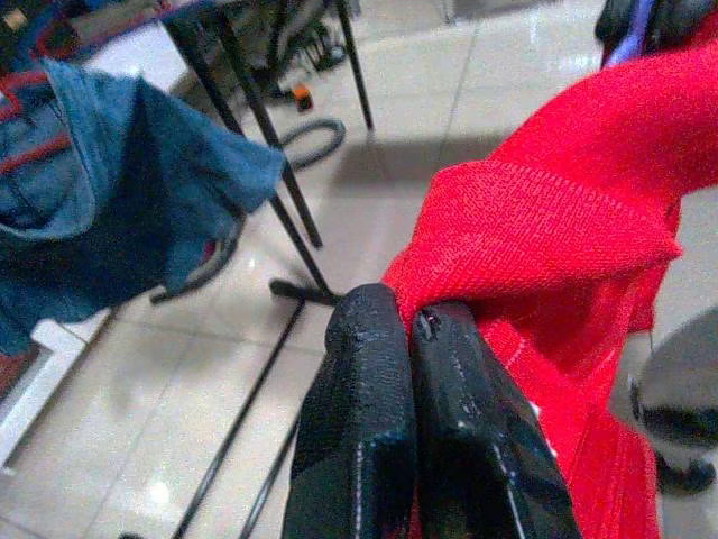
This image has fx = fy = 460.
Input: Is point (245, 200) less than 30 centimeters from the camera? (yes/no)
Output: No
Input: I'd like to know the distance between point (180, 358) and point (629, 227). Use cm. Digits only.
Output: 123
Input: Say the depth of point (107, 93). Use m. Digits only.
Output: 0.49
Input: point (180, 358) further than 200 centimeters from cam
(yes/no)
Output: No
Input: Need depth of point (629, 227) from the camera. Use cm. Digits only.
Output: 10
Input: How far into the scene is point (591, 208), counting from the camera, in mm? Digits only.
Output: 97
